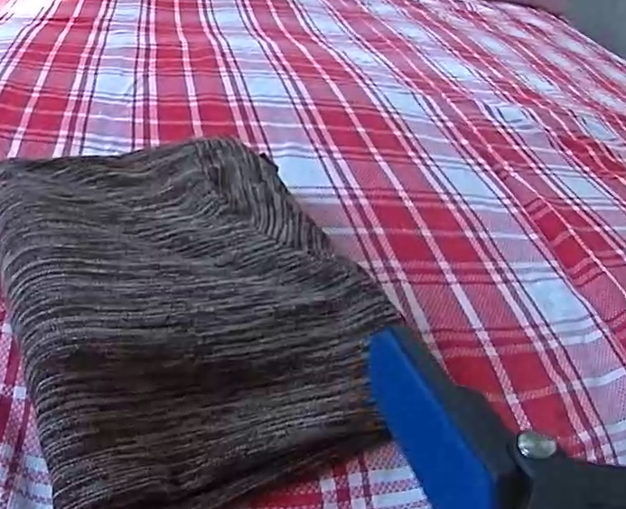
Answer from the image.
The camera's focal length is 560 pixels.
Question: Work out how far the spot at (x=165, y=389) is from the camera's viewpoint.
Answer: About 243 millimeters

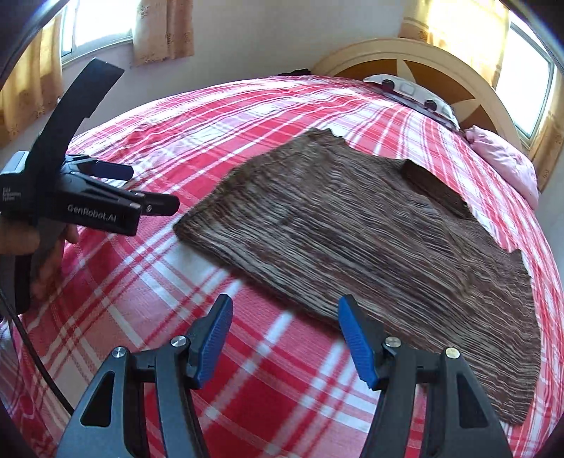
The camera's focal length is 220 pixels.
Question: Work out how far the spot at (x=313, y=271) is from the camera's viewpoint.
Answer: About 159 millimeters

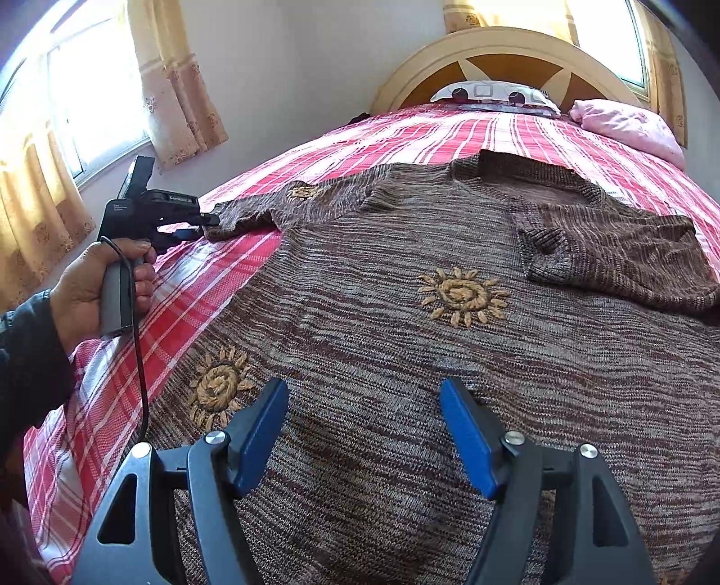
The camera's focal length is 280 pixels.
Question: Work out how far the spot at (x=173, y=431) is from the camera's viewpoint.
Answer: About 116 millimeters

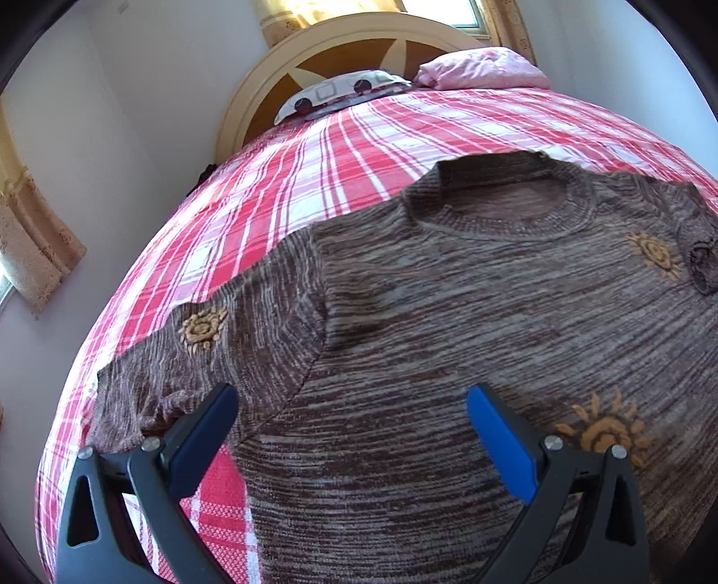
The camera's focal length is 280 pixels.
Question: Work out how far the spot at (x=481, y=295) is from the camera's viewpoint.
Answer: About 142 millimeters

